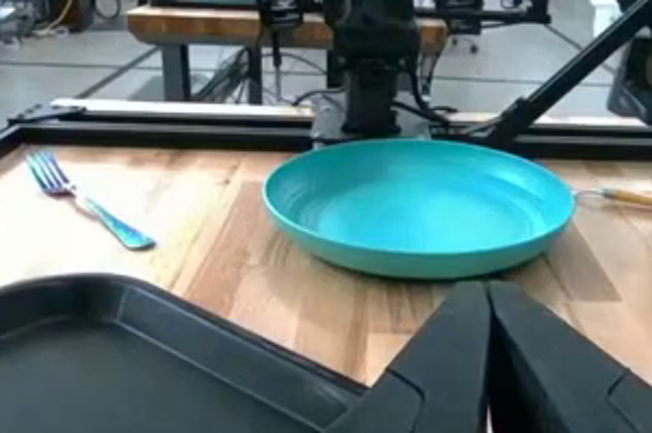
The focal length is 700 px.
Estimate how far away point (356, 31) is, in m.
0.70
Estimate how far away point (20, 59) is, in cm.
469.8
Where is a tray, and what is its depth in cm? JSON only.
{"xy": [40, 373], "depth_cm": 37.9}
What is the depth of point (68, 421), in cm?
34.7
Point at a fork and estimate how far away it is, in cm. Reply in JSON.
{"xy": [44, 167], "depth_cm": 66.5}
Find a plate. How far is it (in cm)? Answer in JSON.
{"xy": [410, 208], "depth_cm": 62.6}
